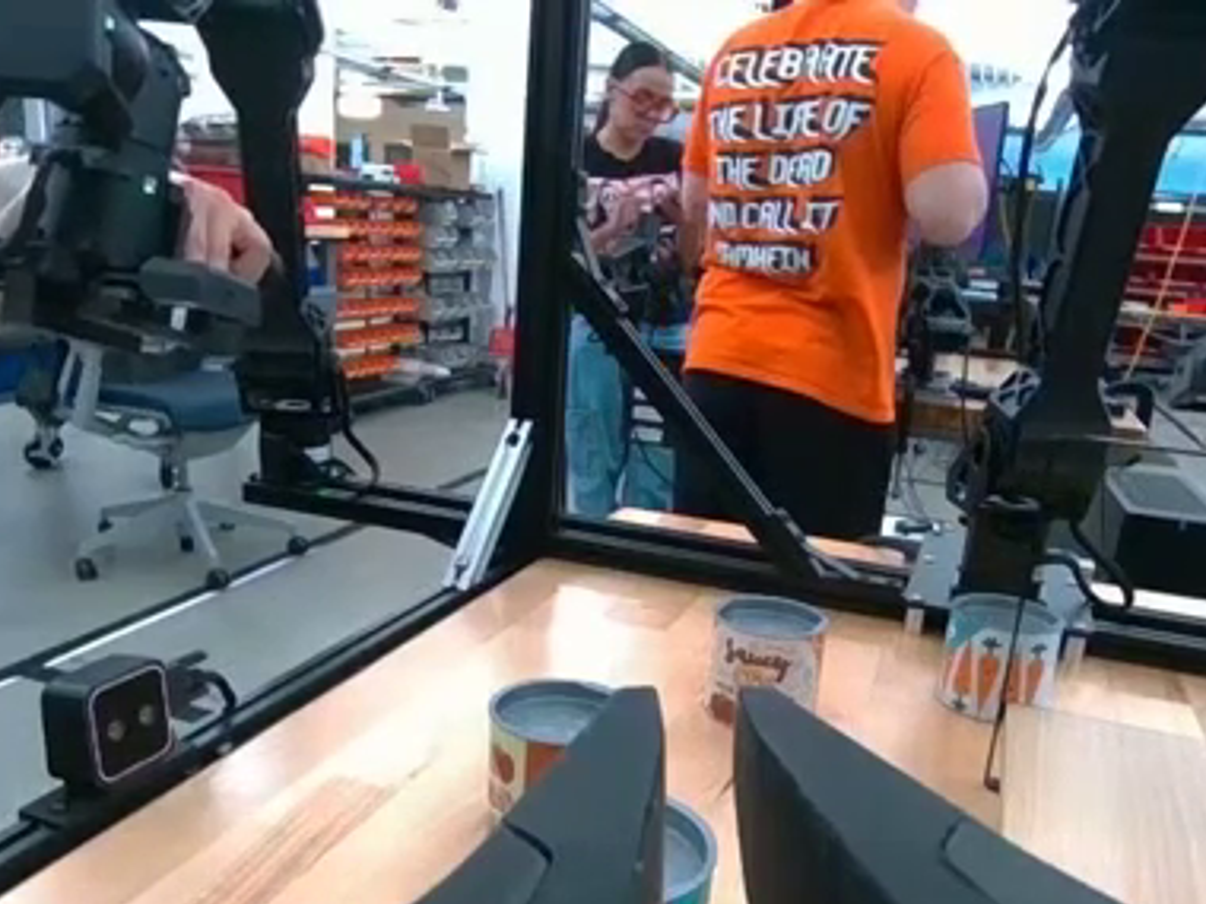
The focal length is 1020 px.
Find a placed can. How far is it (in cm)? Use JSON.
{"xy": [766, 632], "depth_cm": 56.2}
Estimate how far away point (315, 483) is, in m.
0.91
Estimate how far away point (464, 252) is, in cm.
537.4
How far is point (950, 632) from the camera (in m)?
0.60
